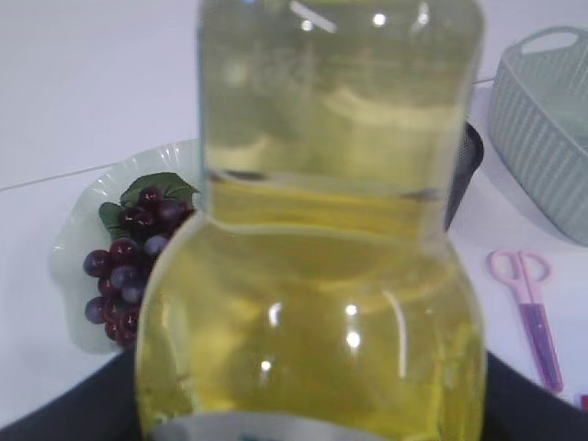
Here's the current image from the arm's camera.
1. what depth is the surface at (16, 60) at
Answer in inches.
23.1 in
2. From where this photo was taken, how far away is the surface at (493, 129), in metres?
0.473 m
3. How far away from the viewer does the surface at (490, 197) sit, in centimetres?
44.7 cm
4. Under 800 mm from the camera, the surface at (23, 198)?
yep
